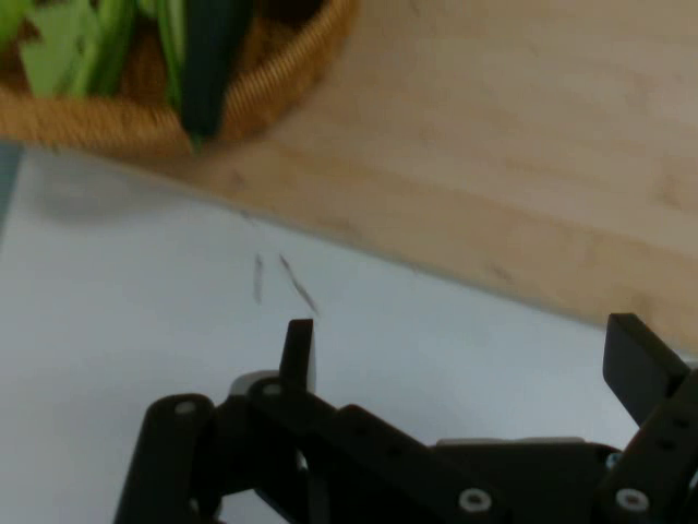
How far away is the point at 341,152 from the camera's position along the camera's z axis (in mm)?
401

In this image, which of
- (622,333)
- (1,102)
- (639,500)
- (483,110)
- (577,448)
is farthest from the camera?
(483,110)

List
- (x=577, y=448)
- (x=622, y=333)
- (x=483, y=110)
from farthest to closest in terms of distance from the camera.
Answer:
(x=483, y=110) > (x=622, y=333) > (x=577, y=448)

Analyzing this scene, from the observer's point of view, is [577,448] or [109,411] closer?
[577,448]

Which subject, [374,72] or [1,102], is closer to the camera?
[1,102]

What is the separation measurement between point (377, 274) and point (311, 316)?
0.045 m

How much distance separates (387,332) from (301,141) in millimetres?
131

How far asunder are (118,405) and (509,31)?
0.321 m

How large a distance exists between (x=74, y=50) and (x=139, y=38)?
2.53 inches

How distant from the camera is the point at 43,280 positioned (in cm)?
40.7

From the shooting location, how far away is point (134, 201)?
414 millimetres

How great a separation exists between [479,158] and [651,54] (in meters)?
0.118

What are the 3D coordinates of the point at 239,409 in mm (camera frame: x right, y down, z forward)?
(-23, 31, 140)

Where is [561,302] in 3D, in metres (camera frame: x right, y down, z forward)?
(0.113, 0.022, 0.353)

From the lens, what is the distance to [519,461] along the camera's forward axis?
0.114m

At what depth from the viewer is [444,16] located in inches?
16.45

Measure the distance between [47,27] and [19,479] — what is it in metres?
0.251

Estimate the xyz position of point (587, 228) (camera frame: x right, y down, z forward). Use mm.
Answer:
(130, -18, 363)

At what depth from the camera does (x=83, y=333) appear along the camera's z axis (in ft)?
1.288

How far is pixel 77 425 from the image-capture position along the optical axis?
376 mm

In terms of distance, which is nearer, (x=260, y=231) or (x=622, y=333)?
(x=622, y=333)

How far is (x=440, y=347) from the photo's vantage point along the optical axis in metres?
0.359

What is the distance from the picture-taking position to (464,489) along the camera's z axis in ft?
0.316
